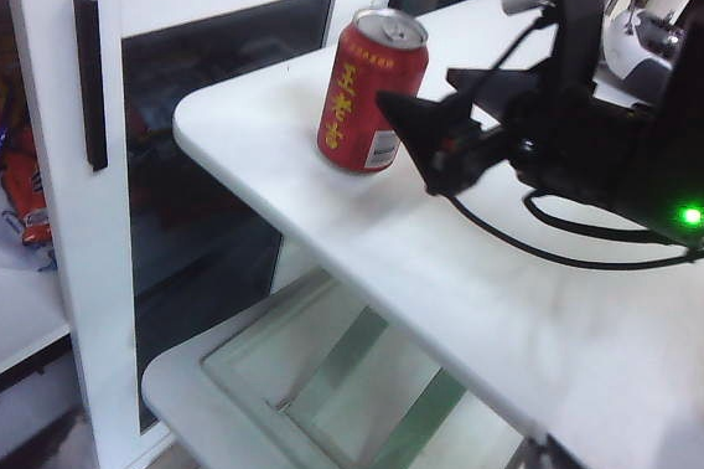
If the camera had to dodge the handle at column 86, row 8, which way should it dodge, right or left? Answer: Right
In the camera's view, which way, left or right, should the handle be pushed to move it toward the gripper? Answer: Right
